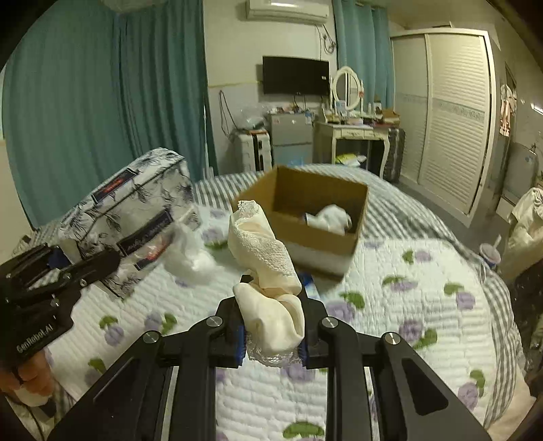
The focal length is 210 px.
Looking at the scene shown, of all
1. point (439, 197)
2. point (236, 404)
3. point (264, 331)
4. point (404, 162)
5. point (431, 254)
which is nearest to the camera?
point (264, 331)

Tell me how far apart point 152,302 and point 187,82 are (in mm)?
2130

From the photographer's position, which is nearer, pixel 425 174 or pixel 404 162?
pixel 425 174

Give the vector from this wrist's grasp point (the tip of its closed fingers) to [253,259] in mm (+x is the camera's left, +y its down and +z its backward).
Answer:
(11, -19, 18)

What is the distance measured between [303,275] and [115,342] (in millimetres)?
350

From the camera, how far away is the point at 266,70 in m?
1.614

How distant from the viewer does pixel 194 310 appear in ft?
0.978

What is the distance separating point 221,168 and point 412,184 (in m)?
2.255

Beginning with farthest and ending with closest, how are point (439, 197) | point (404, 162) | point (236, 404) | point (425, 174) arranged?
point (404, 162), point (425, 174), point (439, 197), point (236, 404)

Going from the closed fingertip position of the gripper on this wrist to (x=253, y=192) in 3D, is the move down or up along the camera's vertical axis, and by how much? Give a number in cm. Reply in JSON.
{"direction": "up", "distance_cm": 10.5}

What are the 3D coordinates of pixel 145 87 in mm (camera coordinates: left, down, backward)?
(1272, -1414, -1470)

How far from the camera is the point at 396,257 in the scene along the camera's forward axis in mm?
361

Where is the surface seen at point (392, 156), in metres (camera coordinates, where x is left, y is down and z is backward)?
(-1.403, -0.825, -2.025)

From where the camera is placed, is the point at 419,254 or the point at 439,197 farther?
the point at 439,197

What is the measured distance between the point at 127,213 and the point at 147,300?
0.858 ft

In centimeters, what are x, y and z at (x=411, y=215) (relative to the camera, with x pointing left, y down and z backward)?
(-34.7, -3.0, -43.4)

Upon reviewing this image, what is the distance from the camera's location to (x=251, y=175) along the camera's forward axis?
2.278ft

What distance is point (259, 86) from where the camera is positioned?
5.748 ft

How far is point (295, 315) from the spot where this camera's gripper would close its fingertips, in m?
0.043

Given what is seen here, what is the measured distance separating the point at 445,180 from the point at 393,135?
2.528 feet

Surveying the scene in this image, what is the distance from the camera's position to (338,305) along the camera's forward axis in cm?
28.9

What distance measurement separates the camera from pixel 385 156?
6.604ft

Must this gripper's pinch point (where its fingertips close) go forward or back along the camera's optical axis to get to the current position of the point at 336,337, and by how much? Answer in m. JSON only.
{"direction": "back", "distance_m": 0.059}

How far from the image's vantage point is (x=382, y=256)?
37.5cm

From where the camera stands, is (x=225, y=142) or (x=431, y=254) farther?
(x=225, y=142)

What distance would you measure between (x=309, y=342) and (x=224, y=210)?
0.463 metres

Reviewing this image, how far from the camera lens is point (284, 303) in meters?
0.096
